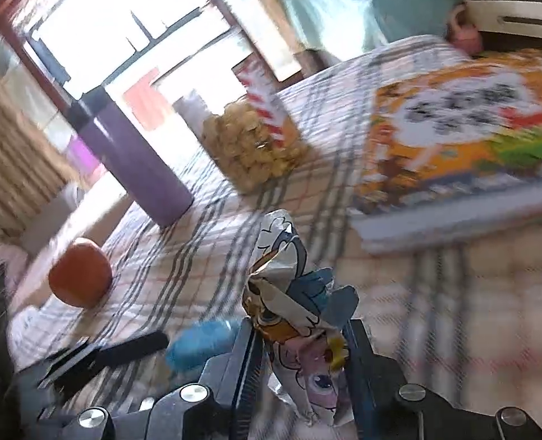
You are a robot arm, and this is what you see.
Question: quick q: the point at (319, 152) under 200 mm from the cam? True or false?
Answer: False

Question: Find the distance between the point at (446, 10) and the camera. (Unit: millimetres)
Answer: ~1251 mm

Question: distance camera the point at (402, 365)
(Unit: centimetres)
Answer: ~13.1 cm

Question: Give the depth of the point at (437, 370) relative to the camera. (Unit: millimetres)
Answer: ~120 mm

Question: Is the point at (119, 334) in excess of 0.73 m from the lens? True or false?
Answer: False

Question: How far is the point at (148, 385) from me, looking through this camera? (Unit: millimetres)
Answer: ~224 mm

